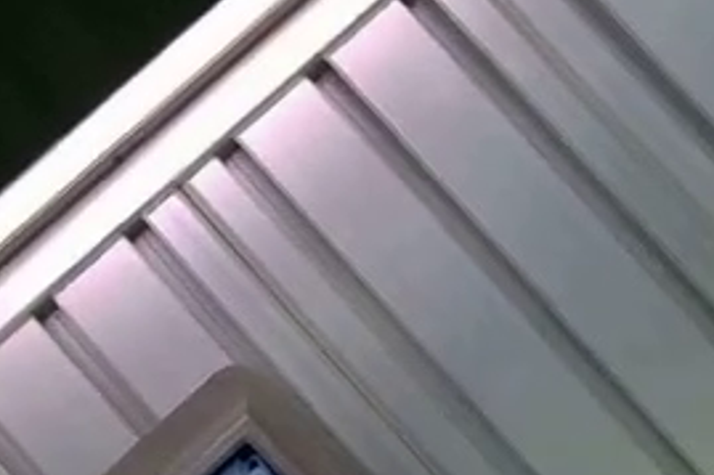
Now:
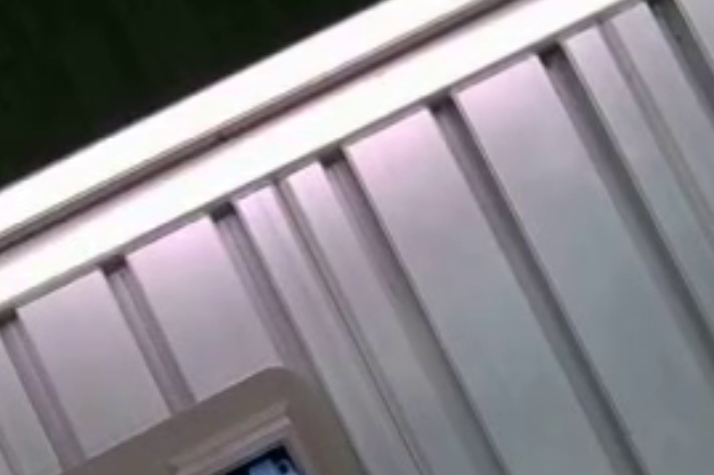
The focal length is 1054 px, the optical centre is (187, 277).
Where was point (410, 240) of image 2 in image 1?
[323, 209]
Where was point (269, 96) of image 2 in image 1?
[151, 107]
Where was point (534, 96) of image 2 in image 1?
[406, 38]
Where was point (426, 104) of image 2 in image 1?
[304, 74]
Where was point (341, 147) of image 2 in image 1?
[233, 137]
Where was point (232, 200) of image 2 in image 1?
[143, 216]
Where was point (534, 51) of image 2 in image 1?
out of view
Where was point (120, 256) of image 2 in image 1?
[50, 299]
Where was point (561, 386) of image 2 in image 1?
[505, 310]
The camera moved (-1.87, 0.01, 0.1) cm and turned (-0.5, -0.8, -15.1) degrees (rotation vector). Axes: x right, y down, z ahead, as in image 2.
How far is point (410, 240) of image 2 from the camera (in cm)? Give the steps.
In image 1: (323, 209)
Lens distortion: small
Without the rotation = (323, 209) rotated by (0.5, 0.8, 15.1) degrees = (352, 240)
Disparity in x = 352 - 410 = -58 px
Pixels from centre = 352 - 187 = 165 px
Depth = (focal length * move right - pixels from centre * move ahead) / disparity = (1054 * (-1.87) - 165 * 0.1) / (-58) = (-1970.98 - 16.5) / (-58) = -1987.48 / (-58) = 34.3 cm
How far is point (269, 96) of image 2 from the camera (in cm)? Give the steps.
In image 1: (151, 107)
Lens distortion: small
Without the rotation = (151, 107) rotated by (0.5, 0.8, 15.1) degrees = (212, 96)
Disparity in x = 212 - 269 = -57 px
Pixels from centre = 212 - 187 = 25 px
Depth = (focal length * move right - pixels from centre * move ahead) / disparity = (1054 * (-1.87) - 25 * 0.1) / (-57) = (-1970.98 - 2.5) / (-57) = -1973.48 / (-57) = 34.6 cm
